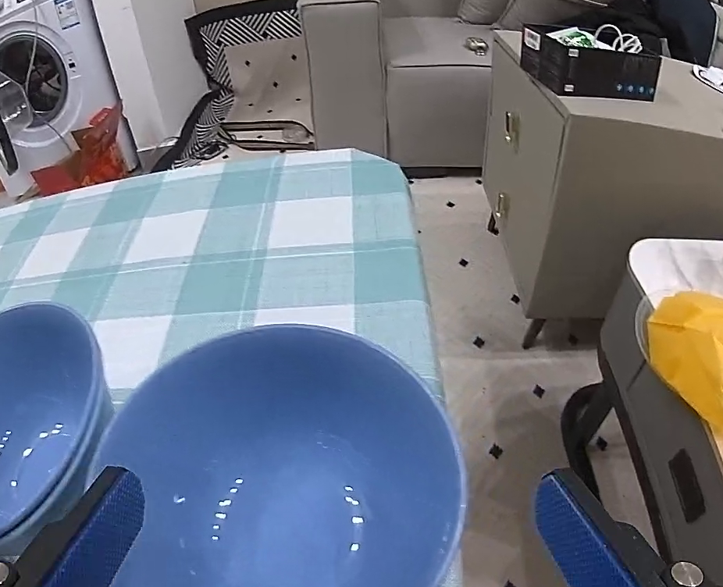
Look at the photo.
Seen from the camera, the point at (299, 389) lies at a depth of 24.8 centimeters.
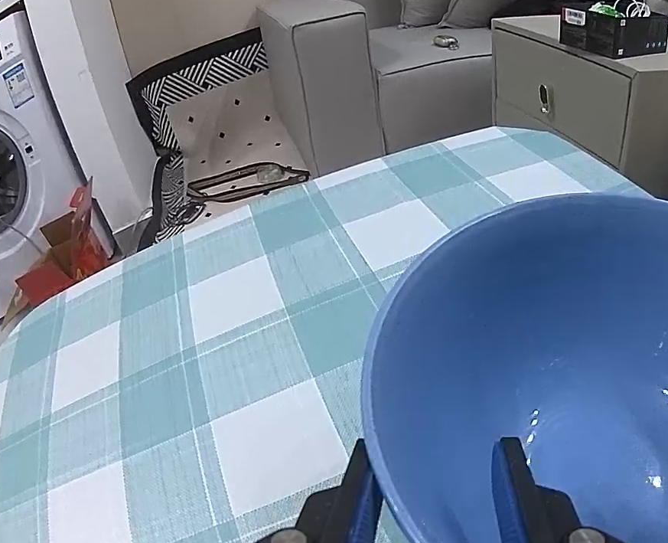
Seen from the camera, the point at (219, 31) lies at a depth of 157.9 centimeters.
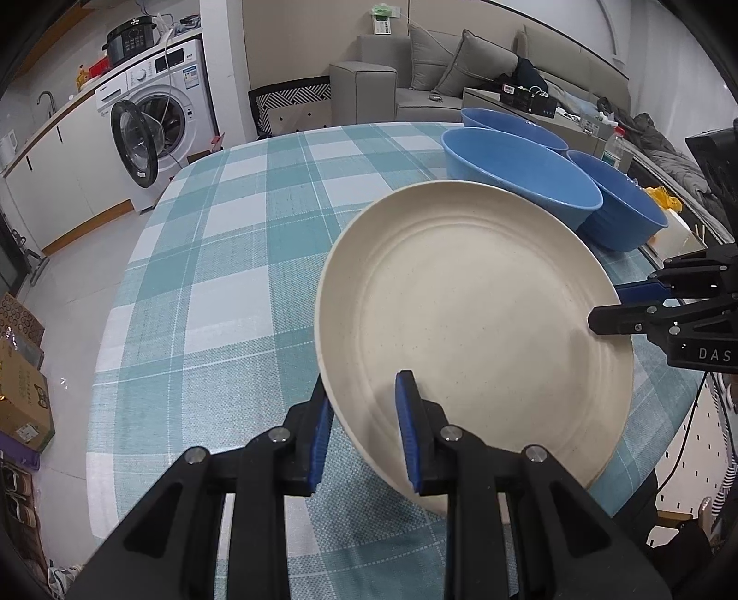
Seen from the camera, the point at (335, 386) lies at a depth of 10.8 centimeters.
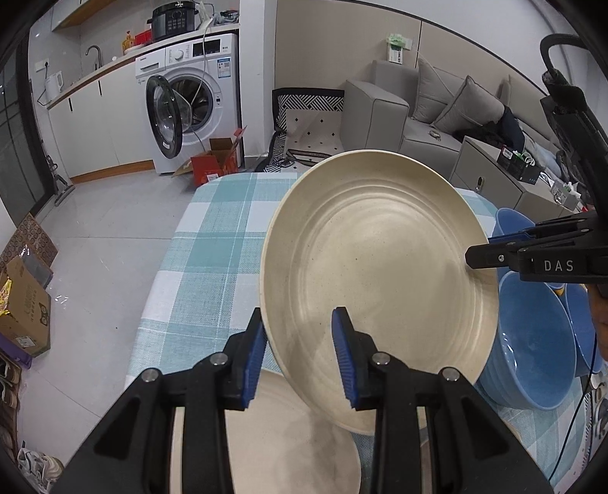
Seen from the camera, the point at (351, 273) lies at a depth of 15.2 centimeters.
